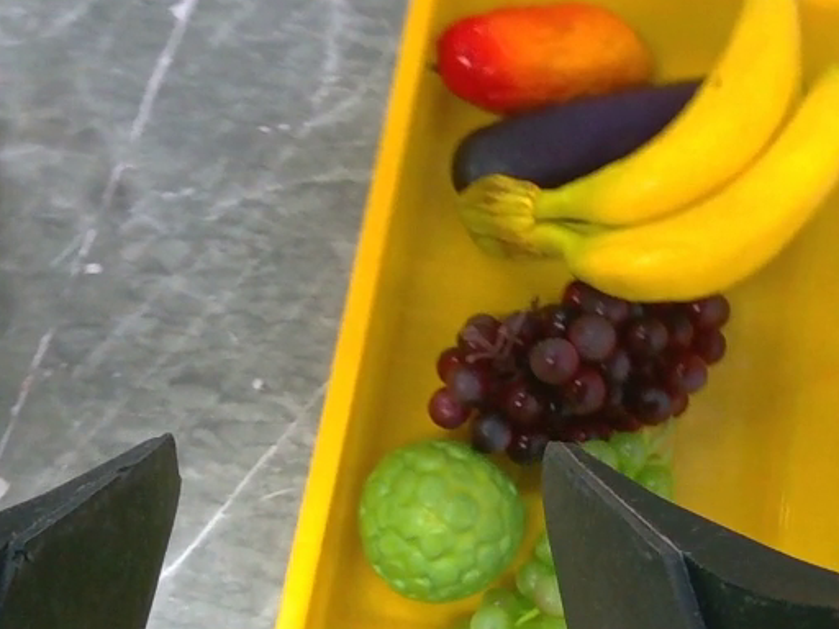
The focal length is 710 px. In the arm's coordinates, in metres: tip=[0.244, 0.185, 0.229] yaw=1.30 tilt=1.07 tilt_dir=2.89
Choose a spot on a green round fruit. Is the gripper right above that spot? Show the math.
Green round fruit: pixel (439, 498)
Spot straight below the gripper: (389, 482)
Offset right in the image ≈ 0.022 m
Offset up in the image ≈ -0.007 m
Image right, in the arm's axes = (cos(yaw), sin(yaw)) = (cos(1.30), sin(1.30)) = (0.267, 0.964)
Image up, in the arm's axes = (-sin(yaw), cos(yaw)) = (-0.964, 0.267)
Move = offset right × image right + offset up × image up = 0.022 × (0.267, 0.964) + (-0.007) × (-0.964, 0.267) = (0.013, 0.019) m
Target = tip + move = (0.244, 0.185) + (0.013, 0.019) = (0.257, 0.204) m
Length of the move = √(0.013² + 0.019²) = 0.023 m
Lined up (within 0.02 m)? 0.023 ≥ 0.02, so no
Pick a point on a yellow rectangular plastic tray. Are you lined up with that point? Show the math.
Yellow rectangular plastic tray: pixel (782, 434)
Spot straight below the gripper: (389, 482)
Offset right in the image ≈ 0.197 m
Offset up in the image ≈ 0.026 m
Image right, in the arm's axes = (cos(yaw), sin(yaw)) = (cos(1.30), sin(1.30)) = (0.267, 0.964)
Image up, in the arm's axes = (-sin(yaw), cos(yaw)) = (-0.964, 0.267)
Move = offset right × image right + offset up × image up = 0.197 × (0.267, 0.964) + 0.026 × (-0.964, 0.267) = (0.028, 0.197) m
Target = tip + move = (0.244, 0.185) + (0.028, 0.197) = (0.272, 0.382) m
Length of the move = √(0.028² + 0.197²) = 0.199 m
Lined up (within 0.02 m)? 0.199 ≥ 0.02, so no
